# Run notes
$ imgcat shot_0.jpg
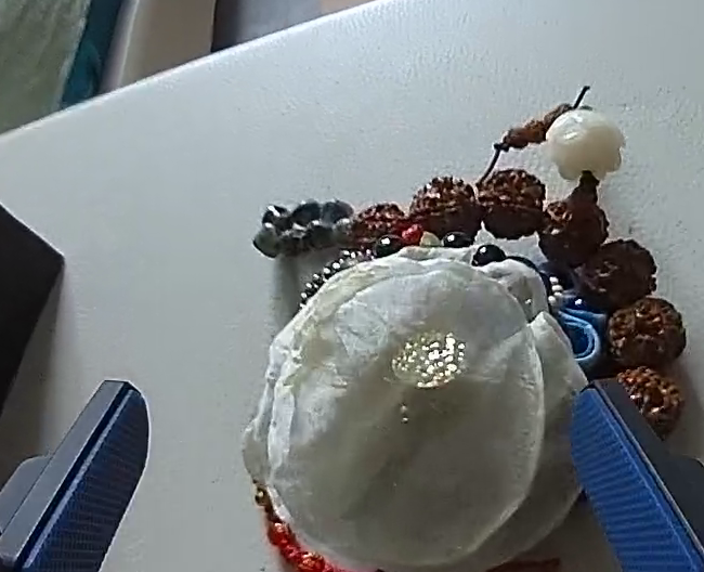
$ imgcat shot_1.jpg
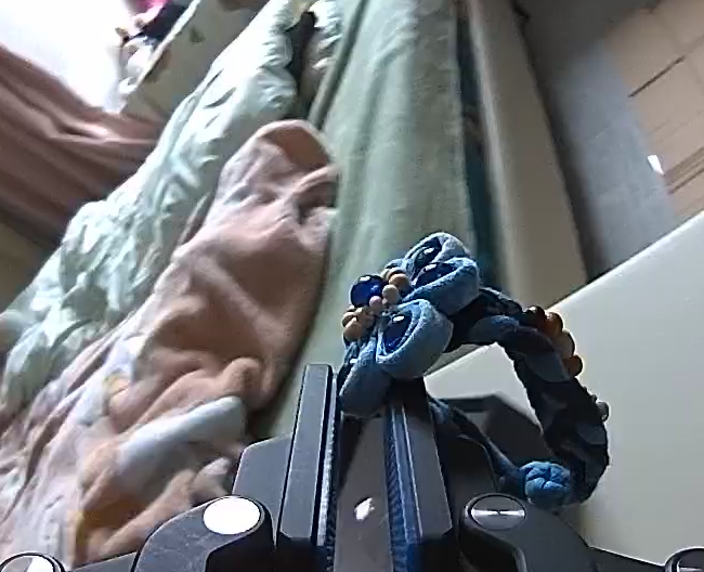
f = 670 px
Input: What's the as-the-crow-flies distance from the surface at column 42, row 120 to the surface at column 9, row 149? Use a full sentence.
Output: The straight-line distance between the surface at column 42, row 120 and the surface at column 9, row 149 is 21.4 centimeters.
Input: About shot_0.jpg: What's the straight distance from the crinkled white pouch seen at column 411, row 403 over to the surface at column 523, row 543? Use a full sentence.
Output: Going straight from the crinkled white pouch seen at column 411, row 403 to the surface at column 523, row 543 covers 4.2 centimeters.
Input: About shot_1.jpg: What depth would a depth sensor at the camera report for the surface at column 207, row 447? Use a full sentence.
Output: The distance from the camera to the surface at column 207, row 447 is 48.7 centimeters.
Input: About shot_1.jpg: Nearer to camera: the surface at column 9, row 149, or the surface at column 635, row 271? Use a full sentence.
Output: Out of the surface at column 9, row 149 and the surface at column 635, row 271, closest to the camera is the surface at column 635, row 271.
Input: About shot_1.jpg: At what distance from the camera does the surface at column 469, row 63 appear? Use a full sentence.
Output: The distance between the lens and the surface at column 469, row 63 is 100.1 centimeters.
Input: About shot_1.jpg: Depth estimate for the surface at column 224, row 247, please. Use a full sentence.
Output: From the lens, the surface at column 224, row 247 is about 61.0 centimeters away.
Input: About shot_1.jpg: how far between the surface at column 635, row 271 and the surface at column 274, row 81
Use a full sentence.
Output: A string stretched from the surface at column 635, row 271 to the surface at column 274, row 81 would measure 68.6 centimeters.
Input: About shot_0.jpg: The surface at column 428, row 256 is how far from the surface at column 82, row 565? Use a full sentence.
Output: The distance of the surface at column 82, row 565 from the surface at column 428, row 256 is about 8.7 centimeters.
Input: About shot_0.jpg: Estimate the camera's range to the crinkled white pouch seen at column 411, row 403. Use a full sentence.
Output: The z-distance from the camera to the crinkled white pouch seen at column 411, row 403 is 11.8 centimeters.
